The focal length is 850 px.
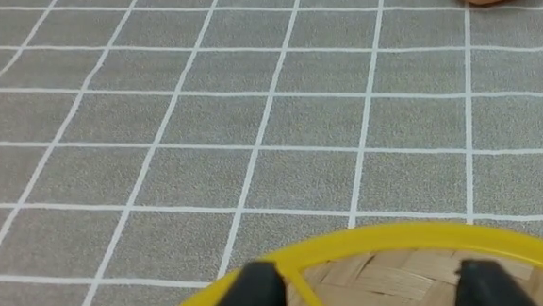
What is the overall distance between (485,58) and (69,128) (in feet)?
0.60

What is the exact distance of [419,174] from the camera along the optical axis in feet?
1.07

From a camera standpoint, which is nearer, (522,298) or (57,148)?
(522,298)

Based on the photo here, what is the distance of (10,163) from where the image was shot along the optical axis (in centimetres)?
36.2

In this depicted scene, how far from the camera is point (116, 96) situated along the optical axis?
386mm

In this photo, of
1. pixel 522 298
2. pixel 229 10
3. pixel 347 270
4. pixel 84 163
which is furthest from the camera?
pixel 229 10

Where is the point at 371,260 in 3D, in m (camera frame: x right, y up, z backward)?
(0.035, -0.037, -0.296)

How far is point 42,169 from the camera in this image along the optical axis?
35.6cm

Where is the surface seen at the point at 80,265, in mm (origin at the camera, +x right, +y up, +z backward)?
(-68, -40, -316)

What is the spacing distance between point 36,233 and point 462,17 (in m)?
0.21

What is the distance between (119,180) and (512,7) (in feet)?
0.66

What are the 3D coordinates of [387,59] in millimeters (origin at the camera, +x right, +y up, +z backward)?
(53, 42, -381)

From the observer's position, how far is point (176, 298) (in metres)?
0.30

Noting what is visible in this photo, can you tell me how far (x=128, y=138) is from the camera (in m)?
0.36

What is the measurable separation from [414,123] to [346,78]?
1.67 inches

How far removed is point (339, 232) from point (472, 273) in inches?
7.97

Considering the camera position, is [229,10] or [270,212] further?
[229,10]

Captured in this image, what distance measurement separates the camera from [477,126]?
341 mm

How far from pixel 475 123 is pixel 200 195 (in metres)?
0.12

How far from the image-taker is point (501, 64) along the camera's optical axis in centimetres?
36.8

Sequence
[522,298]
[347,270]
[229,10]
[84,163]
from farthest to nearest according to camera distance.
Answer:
[229,10], [84,163], [347,270], [522,298]

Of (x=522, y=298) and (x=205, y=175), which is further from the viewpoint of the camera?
(x=205, y=175)

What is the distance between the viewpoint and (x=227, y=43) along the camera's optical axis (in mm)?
405
